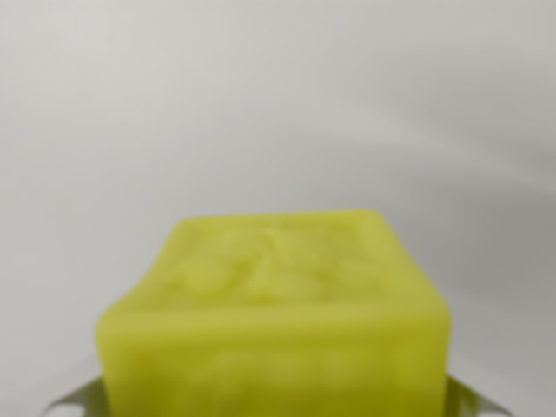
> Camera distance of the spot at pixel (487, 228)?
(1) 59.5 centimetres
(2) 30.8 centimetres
(2)
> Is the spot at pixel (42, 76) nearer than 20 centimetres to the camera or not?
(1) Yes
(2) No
(2)
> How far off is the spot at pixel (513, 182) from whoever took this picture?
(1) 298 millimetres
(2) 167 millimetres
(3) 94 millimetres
(1)
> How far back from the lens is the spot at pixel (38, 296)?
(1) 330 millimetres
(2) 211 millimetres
(1)
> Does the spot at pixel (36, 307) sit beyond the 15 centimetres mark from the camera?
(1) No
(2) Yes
(2)
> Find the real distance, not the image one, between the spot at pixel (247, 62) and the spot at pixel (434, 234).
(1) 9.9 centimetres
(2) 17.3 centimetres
(2)
